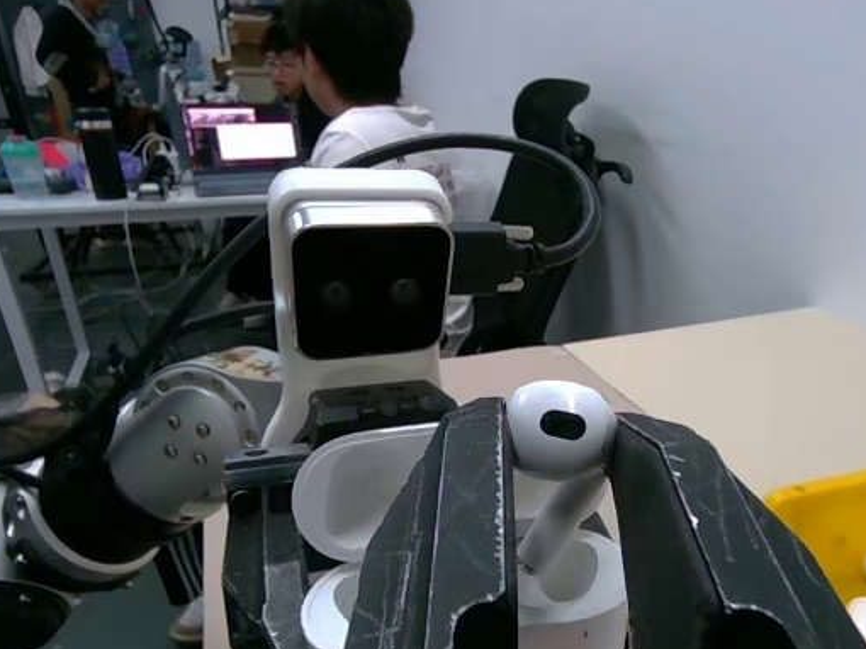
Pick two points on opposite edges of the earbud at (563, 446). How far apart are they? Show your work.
True size ≈ 2.6 cm
Edge pixels: (559, 382), (570, 539)
Apparent size = √((570 − 559)² + (539 − 382)²) = 157 px
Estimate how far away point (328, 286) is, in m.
0.16
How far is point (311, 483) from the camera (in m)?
0.13
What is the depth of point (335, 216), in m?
0.15
